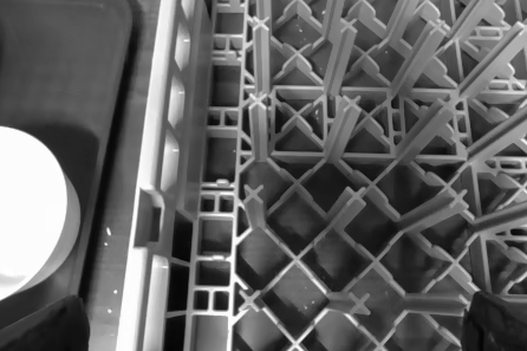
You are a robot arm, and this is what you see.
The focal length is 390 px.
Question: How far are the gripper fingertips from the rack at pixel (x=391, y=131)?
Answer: roughly 23 cm

